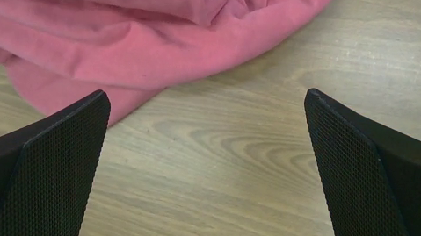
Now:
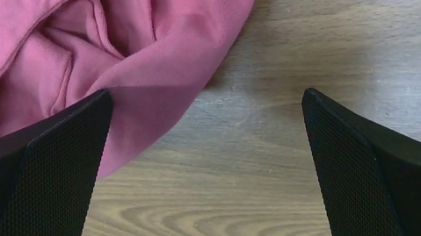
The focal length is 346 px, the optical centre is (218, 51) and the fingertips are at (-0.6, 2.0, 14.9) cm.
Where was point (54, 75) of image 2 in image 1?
[217, 2]
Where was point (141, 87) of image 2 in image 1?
[266, 22]
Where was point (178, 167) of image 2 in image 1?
[246, 102]
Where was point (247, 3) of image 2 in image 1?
out of view
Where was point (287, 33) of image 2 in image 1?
[338, 27]
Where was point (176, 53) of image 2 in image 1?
[291, 8]
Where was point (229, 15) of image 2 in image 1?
out of view
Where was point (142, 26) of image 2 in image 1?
[259, 1]
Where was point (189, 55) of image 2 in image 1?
[297, 11]
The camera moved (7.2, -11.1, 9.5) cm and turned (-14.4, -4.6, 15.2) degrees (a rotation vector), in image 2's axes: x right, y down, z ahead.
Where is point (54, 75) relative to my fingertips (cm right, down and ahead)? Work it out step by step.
Match in image 1: (217, 2)
Lens distortion: small
With the camera's turn undone = (217, 2) rotated by (14.4, 4.6, -15.2) degrees = (220, -93)
Parallax in y = -93 - 75 = -168 px
Pixels from centre = -93 - 51 = -144 px
Depth = (focal length × move down - pixels from centre × move ahead) / parallax = (346 × (-11.1) - (-144) × 9.5) / (-168) = (-3840.6 - (-1368)) / (-168) = -2472.6 / (-168) = 14.7 cm
Right of the camera = (x - centre x) × depth / focal length = (54 - 218) × 14.7 / 346 = -7.0 cm
Down from the camera = (y - centre y) × depth / focal length = (75 - 51) × 14.7 / 346 = 1.0 cm
From the fingertips = (right, down, depth) - fingertips = (-7.0, 1.0, 14.7) - (-0.6, 2.0, 14.9) = (-6.4, -1.0, -0.2) cm
Between the fingers? no
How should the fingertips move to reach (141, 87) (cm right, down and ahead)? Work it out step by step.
Match in image 1: (266, 22)
Lens distortion: small
With the camera's turn undone = (266, 22) rotated by (14.4, 4.6, -15.2) degrees = (276, -86)
Parallax in y = -86 - 87 = -173 px
Pixels from centre = -86 - 51 = -137 px
Depth = (focal length × move down - pixels from centre × move ahead) / parallax = (346 × (-11.1) - (-137) × 9.5) / (-173) = (-3840.6 - (-1301.5)) / (-173) = -2539.1 / (-173) = 14.7 cm
Right of the camera = (x - centre x) × depth / focal length = (141 - 218) × 14.7 / 346 = -3.3 cm
Down from the camera = (y - centre y) × depth / focal length = (87 - 51) × 14.7 / 346 = 1.5 cm
From the fingertips = (right, down, depth) - fingertips = (-3.3, 1.5, 14.7) - (-0.6, 2.0, 14.9) = (-2.7, -0.5, -0.2) cm
Between the fingers? maybe
